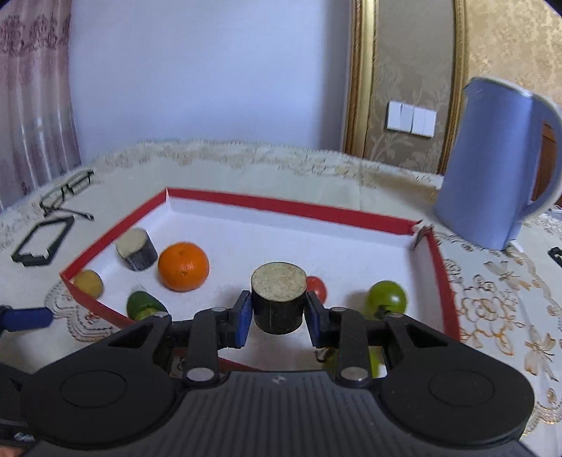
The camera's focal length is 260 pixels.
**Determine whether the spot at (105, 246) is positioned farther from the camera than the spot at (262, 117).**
Nope

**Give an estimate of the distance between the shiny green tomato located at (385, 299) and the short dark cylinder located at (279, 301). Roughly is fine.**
97 mm

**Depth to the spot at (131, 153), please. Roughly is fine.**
603 mm

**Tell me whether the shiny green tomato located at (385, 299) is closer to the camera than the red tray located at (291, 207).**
Yep

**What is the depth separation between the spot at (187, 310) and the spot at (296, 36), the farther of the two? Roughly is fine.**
501 mm

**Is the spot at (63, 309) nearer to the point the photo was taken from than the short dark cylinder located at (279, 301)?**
Nope

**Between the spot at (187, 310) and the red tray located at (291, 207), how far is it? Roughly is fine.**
155 mm

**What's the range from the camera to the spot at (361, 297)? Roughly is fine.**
215 mm

